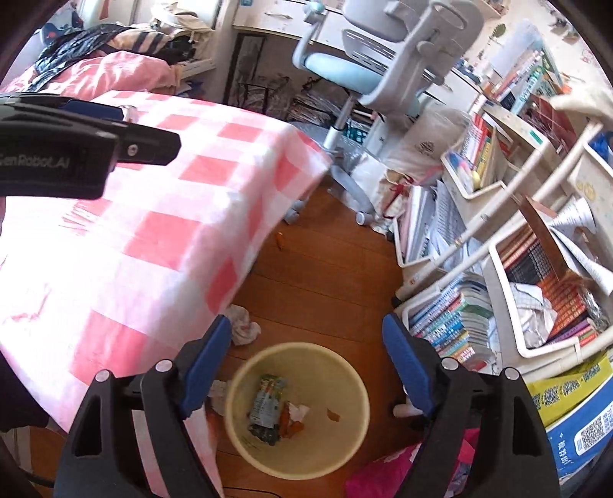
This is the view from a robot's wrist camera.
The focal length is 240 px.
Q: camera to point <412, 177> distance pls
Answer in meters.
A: 0.777 metres.
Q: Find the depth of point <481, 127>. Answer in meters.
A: 0.461 metres.
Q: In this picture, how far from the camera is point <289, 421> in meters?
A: 0.450 metres.
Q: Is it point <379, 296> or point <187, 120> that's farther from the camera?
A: Point <379, 296>.
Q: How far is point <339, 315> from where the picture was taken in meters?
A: 0.685 metres.
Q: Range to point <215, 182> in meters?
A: 0.231 metres.
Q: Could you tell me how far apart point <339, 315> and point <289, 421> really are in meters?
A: 0.341 metres.
